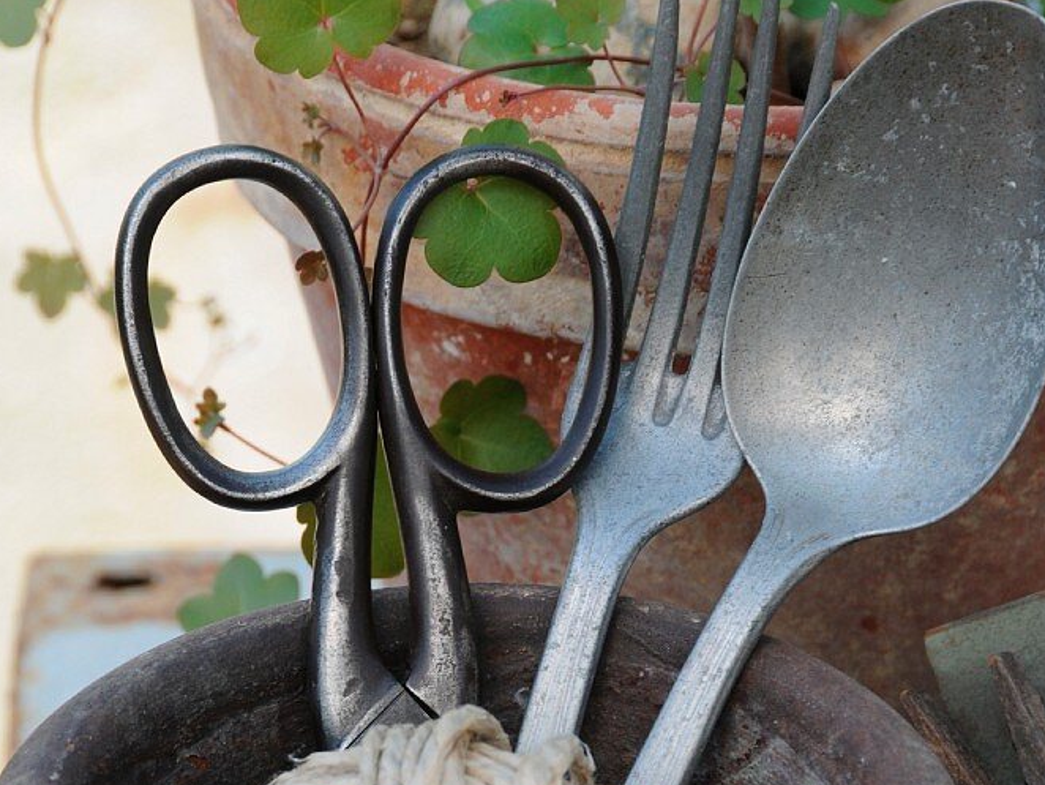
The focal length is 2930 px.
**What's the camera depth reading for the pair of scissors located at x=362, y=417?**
38.8 cm

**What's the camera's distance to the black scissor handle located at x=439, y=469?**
39.2 cm

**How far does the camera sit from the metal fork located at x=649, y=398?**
41.0 cm

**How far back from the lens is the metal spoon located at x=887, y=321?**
40.4 cm

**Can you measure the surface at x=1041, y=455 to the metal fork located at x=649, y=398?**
6.9 cm

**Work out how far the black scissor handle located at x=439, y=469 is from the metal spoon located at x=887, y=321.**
6.6 cm

